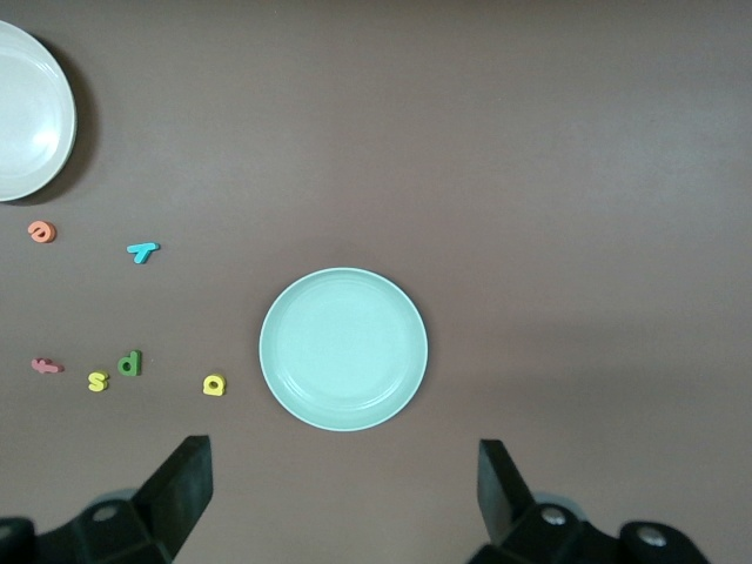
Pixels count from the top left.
What's the green plate @ [344, 349]'s width, in cm? Roughly is fine. -> 20
Depth of the green plate @ [344, 349] from the viewer, in cm? Roughly is fine. -> 56
